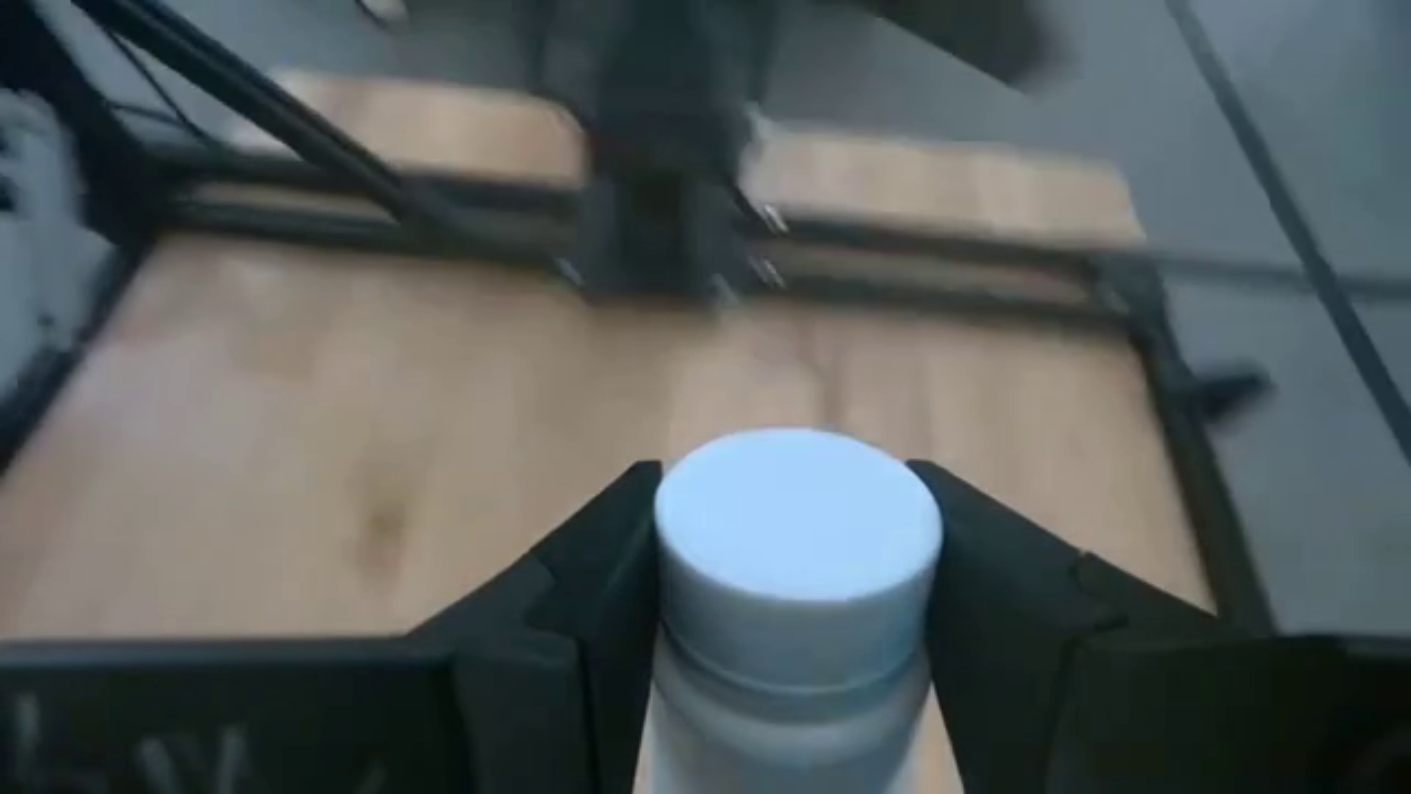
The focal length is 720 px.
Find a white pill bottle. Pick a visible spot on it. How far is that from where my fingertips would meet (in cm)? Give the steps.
Where the fingertips would meet: pixel (772, 515), depth ~ 10.9 cm
White pill bottle: pixel (796, 514), depth ~ 9.1 cm
Forward = object depth - fingertip depth = 9.1 - 10.9 = -1.8 cm
Right of the fingertips ~ 0.1 cm
Down from the fingertips ~ -0.3 cm
Total distance = sqrt(forward**2 + right**2 + down**2) = sqrt((-1.8)**2 + 0.1**2 + (-0.3)**2) = 1.8 cm
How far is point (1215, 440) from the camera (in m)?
0.467
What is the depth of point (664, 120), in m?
0.404
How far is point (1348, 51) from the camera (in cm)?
231.3
